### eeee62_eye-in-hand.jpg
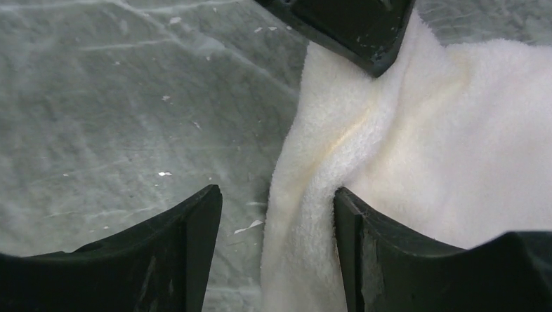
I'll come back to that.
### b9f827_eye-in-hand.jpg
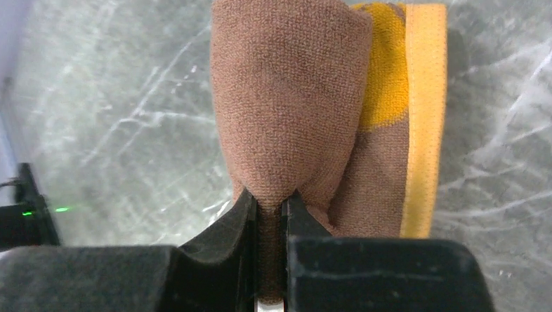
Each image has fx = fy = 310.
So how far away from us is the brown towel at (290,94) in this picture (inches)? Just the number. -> 4.8
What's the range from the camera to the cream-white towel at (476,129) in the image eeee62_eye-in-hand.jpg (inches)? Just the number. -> 6.2
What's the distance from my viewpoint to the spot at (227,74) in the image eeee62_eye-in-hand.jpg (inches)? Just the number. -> 7.4
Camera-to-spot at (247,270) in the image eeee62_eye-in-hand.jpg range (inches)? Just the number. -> 7.3
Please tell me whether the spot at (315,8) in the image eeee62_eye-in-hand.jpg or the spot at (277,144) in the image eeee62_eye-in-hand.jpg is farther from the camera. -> spot at (277,144) in the image eeee62_eye-in-hand.jpg
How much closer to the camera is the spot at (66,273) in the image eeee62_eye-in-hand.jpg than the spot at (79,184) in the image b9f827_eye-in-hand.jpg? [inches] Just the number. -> 13.1
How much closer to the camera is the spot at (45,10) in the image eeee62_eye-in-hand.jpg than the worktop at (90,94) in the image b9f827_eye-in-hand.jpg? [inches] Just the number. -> 6.5
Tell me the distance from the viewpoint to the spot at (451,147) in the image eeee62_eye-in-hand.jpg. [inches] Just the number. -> 6.2
